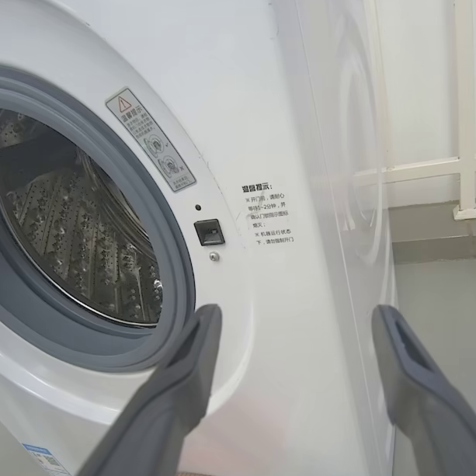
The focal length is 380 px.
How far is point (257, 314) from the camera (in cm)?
29.9
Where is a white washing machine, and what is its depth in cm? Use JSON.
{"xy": [89, 137], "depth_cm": 28.0}
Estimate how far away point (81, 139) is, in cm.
28.1
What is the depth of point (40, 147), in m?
0.52
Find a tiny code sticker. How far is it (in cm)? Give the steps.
Position in the image: (269, 222)
Edge pixels: (264, 182), (273, 245)
Span in pixels = sqrt((273 - 264)**2 + (245 - 182)**2) = 64 px
Real span ~ 4.4 cm
Distance = focal length * real span / span in pixels = 380 * 4.4 / 64 = 26.1 cm
